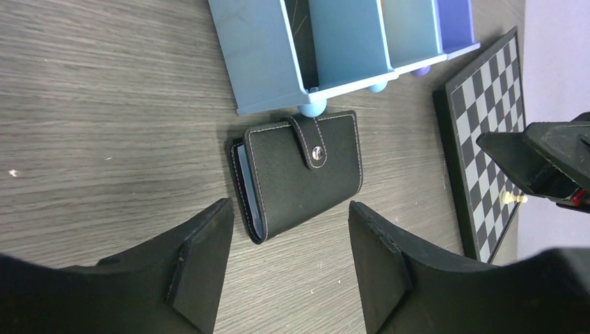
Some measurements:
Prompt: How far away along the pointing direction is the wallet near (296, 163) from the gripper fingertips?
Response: around 2.1in

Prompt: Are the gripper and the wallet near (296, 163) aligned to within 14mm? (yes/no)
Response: no

